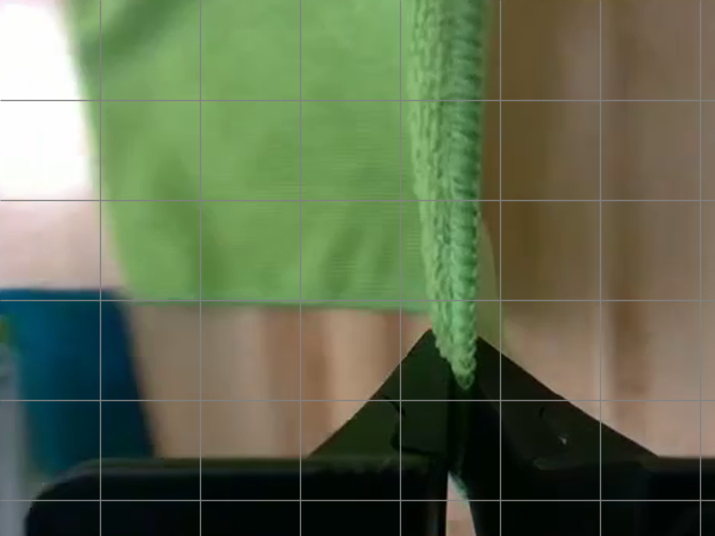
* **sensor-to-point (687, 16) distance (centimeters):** 19
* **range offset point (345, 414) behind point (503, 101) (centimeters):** 5
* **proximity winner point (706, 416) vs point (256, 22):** point (706, 416)
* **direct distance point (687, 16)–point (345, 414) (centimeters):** 24
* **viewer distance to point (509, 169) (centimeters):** 23
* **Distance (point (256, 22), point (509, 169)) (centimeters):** 14
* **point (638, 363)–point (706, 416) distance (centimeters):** 3
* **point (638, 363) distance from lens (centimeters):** 21
